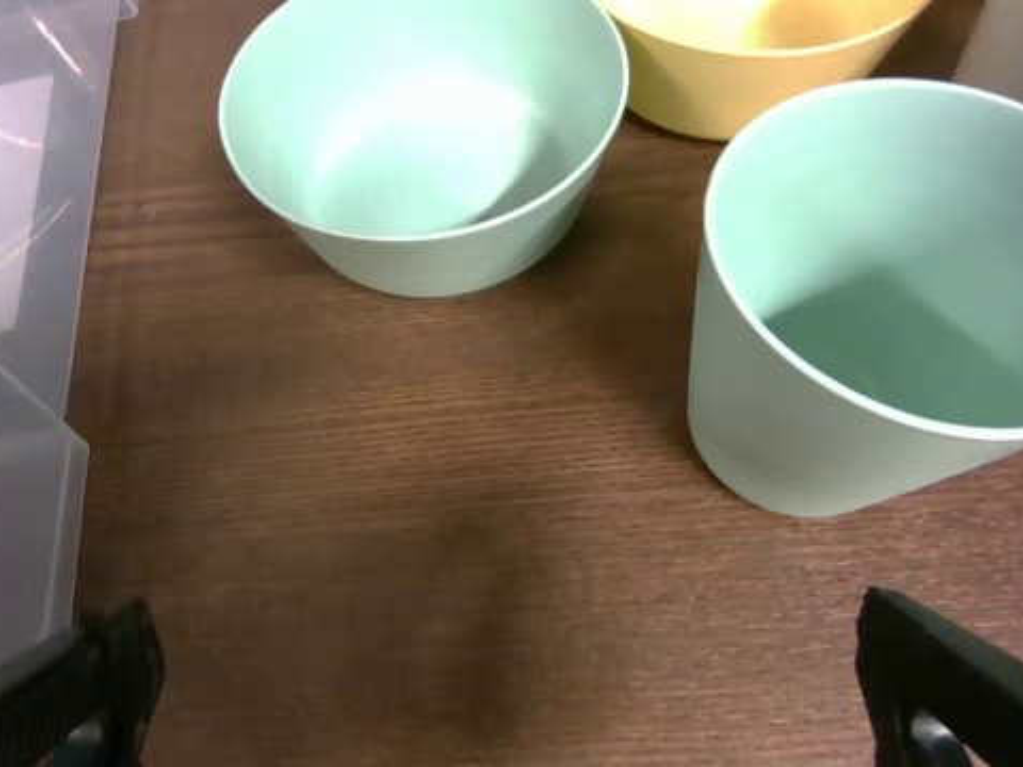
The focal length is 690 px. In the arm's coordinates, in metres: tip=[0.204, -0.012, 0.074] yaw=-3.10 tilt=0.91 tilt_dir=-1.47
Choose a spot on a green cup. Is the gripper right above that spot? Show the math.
Green cup: pixel (938, 284)
Going straight down, the gripper lands at: (516, 680)
Error right in the picture: about 0.103 m
Error up in the picture: about 0.083 m
Picture right, in the arm's axes = (cos(yaw), sin(yaw)) = (cos(-3.10), sin(-3.10)) = (-0.999, -0.042)
Picture up, in the arm's axes = (-sin(yaw), cos(yaw)) = (0.042, -0.999)
Move = error right * picture right + error up * picture up = 0.103 * (-0.999, -0.042) + 0.083 * (0.042, -0.999) = (-0.099, -0.087) m
Goal = tip + move = (0.204, -0.012) + (-0.099, -0.087) = (0.105, -0.099) m
Length of the move = sqrt((-0.099)^2 + (-0.087)^2) = 0.132 m
Lined up (within 0.02 m)? 0.132 >= 0.02, so no
